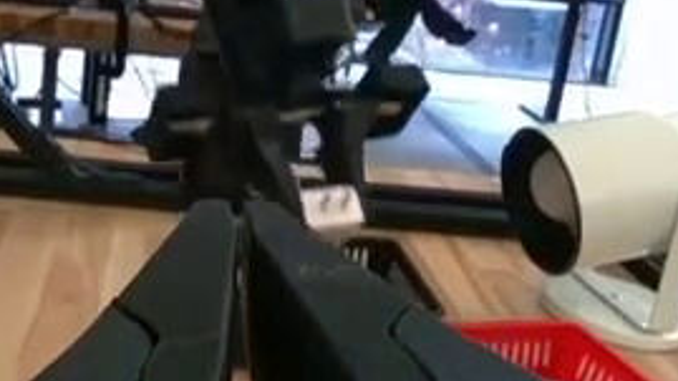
Question: Tell me how far into the scene the spot at <626, 160> sits, measured from the camera. Use meters. Tell me briefly.
Answer: I'd estimate 0.61 m.

Question: How far back from the lens is the spot at <480, 218>? Use meters. Tell me briefly.
Answer: 0.81 m or so.

Question: Which is nearer to the camera, would you say: the spot at <649, 97> or the spot at <303, 357>? Tell me briefly.
Answer: Going with the spot at <303, 357>.

Question: Tell me how far into the scene the spot at <16, 122> sits, measured from the camera. Use meters. Tell me briefly.
Answer: 0.68 m or so.

